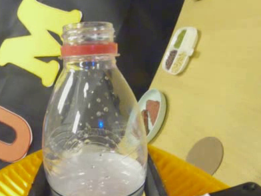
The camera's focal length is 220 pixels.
Input: Camera distance of the small round dish located at (153, 111) (m)?
Output: 0.601 m.
Input: How do the oblong divided tray located at (180, 49) and the round brown coaster located at (205, 154) compare, which is closer to the camera?
Output: The round brown coaster.
Input: Tell me how far into the scene point (66, 193) sits, measured from the camera. I need it in m.
Output: 0.098 m.
